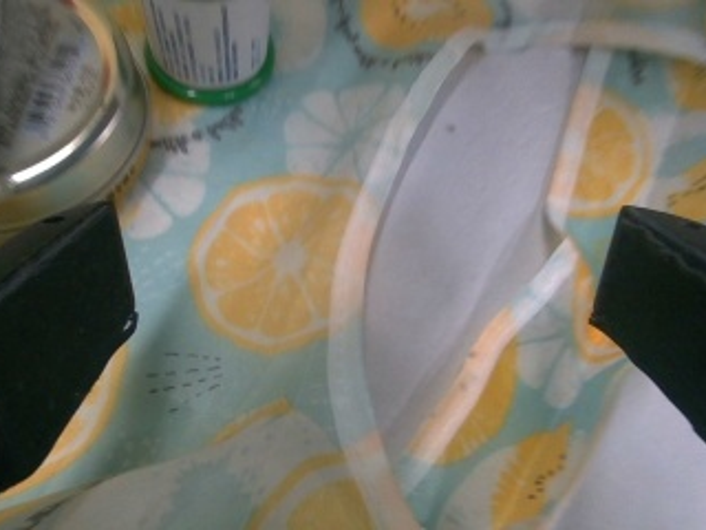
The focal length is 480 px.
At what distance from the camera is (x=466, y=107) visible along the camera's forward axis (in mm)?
159

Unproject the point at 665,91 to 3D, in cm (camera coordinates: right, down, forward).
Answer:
(10.6, -5.9, 16.7)

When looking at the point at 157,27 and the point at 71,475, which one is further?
the point at 157,27

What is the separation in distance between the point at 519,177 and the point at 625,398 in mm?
71

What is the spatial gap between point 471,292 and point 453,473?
48 mm

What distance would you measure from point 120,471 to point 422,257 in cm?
9.2

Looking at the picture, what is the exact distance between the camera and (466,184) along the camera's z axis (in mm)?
149

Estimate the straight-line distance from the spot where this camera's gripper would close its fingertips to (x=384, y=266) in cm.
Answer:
2.8

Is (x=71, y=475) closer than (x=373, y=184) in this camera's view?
Yes

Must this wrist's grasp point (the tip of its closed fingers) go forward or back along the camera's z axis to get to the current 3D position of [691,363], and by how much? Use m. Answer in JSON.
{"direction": "back", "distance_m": 0.037}

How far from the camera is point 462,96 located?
0.526ft

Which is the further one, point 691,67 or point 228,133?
point 691,67

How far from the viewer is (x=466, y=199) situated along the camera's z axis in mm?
147

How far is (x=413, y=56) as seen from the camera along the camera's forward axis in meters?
0.159

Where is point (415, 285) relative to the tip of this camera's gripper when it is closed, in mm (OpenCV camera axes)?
(18, 10, 25)

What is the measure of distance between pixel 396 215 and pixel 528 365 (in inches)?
2.15

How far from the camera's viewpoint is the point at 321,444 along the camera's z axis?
8.4 cm

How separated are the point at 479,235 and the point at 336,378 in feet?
0.223

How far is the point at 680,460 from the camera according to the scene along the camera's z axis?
0.133 metres

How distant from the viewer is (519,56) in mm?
172

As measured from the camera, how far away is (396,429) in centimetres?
11.7

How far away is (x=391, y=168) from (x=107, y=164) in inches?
3.01

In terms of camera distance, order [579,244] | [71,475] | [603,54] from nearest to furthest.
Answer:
1. [71,475]
2. [579,244]
3. [603,54]

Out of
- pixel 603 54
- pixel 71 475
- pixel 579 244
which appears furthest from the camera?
pixel 603 54

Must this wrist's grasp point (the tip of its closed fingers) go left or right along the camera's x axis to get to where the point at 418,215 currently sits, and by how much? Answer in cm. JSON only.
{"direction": "right", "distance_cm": 1.9}

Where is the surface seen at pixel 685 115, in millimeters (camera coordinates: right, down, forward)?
(110, -50, 164)

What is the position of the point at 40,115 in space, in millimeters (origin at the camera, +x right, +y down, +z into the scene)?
(-71, -34, 106)
